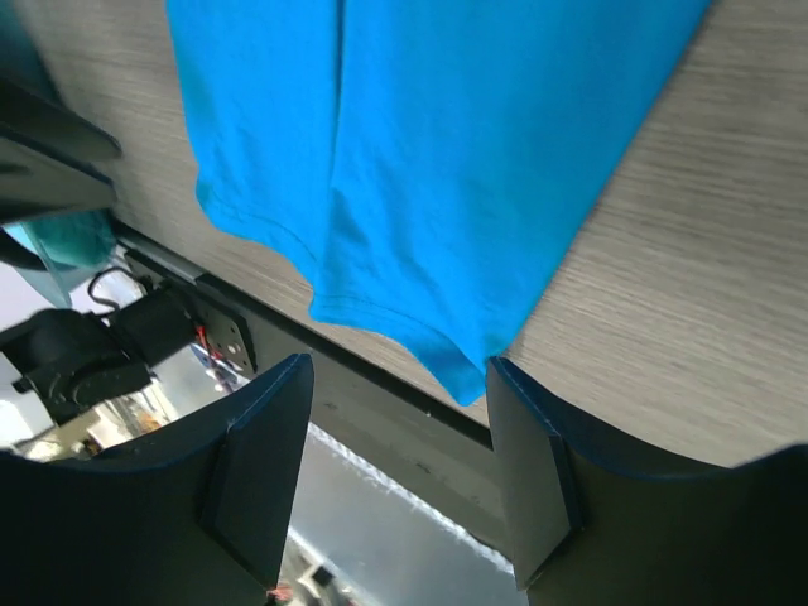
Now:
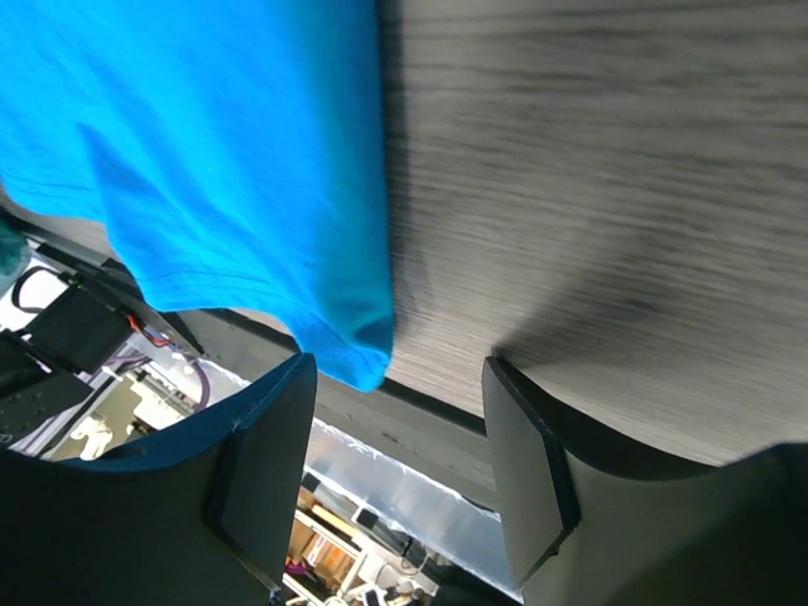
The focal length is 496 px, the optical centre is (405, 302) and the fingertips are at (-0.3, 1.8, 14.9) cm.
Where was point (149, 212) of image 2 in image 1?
[350, 253]
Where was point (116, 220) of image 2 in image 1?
[329, 252]
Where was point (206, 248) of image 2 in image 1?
[381, 284]
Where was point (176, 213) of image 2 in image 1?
[369, 258]
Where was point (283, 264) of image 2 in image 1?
[448, 304]
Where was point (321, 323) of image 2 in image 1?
[455, 350]
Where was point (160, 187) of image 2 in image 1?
[373, 240]
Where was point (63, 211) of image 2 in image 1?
[251, 234]
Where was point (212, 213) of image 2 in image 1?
[411, 264]
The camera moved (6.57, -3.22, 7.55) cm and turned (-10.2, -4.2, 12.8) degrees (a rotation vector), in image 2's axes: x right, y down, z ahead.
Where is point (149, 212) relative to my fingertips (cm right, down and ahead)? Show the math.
Match in image 1: (350, 253)
Lens distortion: small
Without the rotation = (350, 253) rotated by (10.2, 4.2, -12.8) degrees = (365, 172)
Disparity in x = 365 − 149 = 216 px
Pixels from centre = 365 − 405 = -40 px
Depth = (focal length × move right − pixels from centre × move ahead) / disparity = (496 × 6.57 − (-40) × 7.55) / 216 = (3258.72 − (-302)) / 216 = 3560.72 / 216 = 16.5 cm
Right of the camera = (x − centre x) × depth / focal length = (149 − 405) × 16.5 / 496 = -8.5 cm
Down from the camera = (y − centre y) × depth / focal length = (212 − 302) × 16.5 / 496 = -3.0 cm
From the fingertips = (right, down, depth) − fingertips = (-8.5, -3.0, 16.5) − (-0.3, 1.8, 14.9) = (-8.2, -4.8, 1.6) cm
Between the fingers? no
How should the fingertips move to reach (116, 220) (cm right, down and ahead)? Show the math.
Match in image 1: (329, 252)
Lens distortion: small
Without the rotation = (329, 252) rotated by (10.2, 4.2, -12.8) degrees = (345, 177)
Disparity in x = 345 − 116 = 229 px
Pixels from centre = 345 − 405 = -60 px
Depth = (focal length × move right − pixels from centre × move ahead) / disparity = (496 × 6.57 − (-60) × 7.55) / 229 = (3258.72 − (-453)) / 229 = 3711.72 / 229 = 16.2 cm
Right of the camera ≈ -9.6 cm
Down from the camera ≈ -2.7 cm
From the fingertips = (right, down, depth) − fingertips = (-9.6, -2.7, 16.2) − (-0.3, 1.8, 14.9) = (-9.3, -4.5, 1.3) cm
Between the fingers? no
